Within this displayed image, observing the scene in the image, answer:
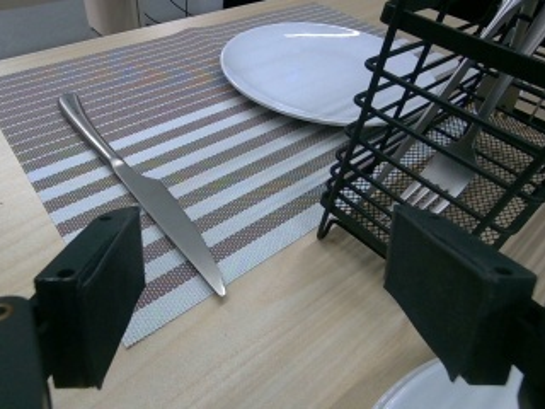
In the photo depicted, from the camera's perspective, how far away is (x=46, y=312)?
6.2cm

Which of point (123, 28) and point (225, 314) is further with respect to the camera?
point (123, 28)

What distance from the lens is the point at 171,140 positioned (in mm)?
279

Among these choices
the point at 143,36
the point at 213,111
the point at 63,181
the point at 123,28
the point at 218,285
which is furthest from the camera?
the point at 123,28

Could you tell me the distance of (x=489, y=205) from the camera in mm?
268

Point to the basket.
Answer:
(476,111)

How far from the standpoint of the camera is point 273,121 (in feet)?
1.026

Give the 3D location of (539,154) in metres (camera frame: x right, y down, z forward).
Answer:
(0.083, -0.016, 0.122)

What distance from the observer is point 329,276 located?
212mm

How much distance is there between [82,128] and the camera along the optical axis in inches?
10.53

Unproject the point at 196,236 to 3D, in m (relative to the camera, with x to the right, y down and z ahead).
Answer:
(-0.044, 0.018, 0.213)

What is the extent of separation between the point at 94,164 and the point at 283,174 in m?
0.135

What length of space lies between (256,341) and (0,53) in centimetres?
209.4

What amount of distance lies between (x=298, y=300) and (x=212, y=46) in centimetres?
31.3

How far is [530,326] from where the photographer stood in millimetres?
67

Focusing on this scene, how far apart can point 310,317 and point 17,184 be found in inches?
8.05

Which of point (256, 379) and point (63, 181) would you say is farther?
point (63, 181)

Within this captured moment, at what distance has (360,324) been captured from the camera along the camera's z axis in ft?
0.638
